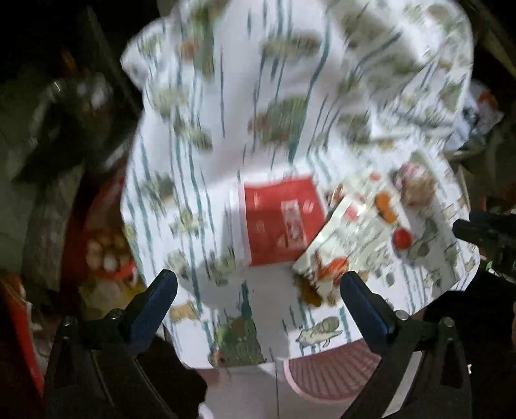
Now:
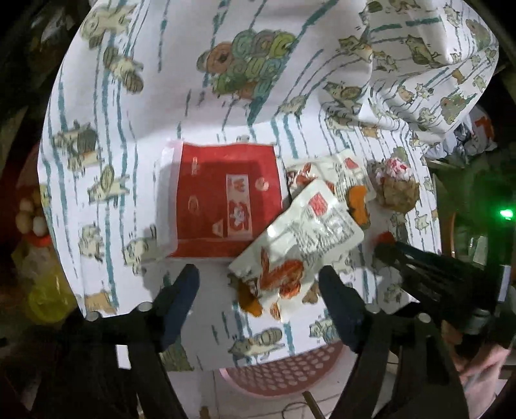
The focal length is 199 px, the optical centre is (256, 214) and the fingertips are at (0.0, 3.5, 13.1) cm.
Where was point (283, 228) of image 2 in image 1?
[328, 235]
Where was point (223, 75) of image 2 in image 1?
[266, 130]
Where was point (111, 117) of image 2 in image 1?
[184, 169]
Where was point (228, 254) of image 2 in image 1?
[290, 258]
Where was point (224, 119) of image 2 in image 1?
[271, 160]
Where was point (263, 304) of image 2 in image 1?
[321, 294]
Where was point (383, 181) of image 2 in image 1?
[404, 184]
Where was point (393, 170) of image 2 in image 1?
[407, 173]
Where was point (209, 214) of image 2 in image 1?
[273, 232]
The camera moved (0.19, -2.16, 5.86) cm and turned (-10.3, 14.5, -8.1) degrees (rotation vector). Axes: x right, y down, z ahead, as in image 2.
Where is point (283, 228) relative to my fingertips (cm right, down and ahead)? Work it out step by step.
In image 1: (328, 235)
Lens distortion: small
Without the rotation = (328, 235) rotated by (10.3, -14.5, 8.1) degrees = (274, 205)
Shift in y = 205 - 228 = -23 px
Pixels from centre = 205 - 214 = -9 px
Depth = (focal length * move down - pixels from centre * move ahead) / shift = (199 * (-2.16) - (-9) * 5.86) / (-23) = (-429.84 - (-52.74)) / (-23) = -377.1 / (-23) = 16.4 cm
Right of the camera = (x - centre x) * depth / focal length = (283 - 256) * 16.4 / 199 = 2.2 cm
Down from the camera = (y - centre y) * depth / focal length = (228 - 214) * 16.4 / 199 = 1.2 cm
Offset = (right, down, depth) - fingertips = (2.2, 1.2, 16.4) - (0.0, 3.5, 13.1) = (2.2, -2.3, 3.3) cm
Between the fingers? no
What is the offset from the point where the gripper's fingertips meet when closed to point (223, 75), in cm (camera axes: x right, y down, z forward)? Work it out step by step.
In image 1: (266, 130)
Lens distortion: too large to triangulate
Depth: about 11.7 cm
Right of the camera: about -2.4 cm
Down from the camera: about -10.1 cm
Offset = (right, down, depth) - fingertips = (-2.4, -10.1, 11.7) - (0.0, 3.5, 13.1) = (-2.4, -13.6, -1.4) cm
Between the fingers? no
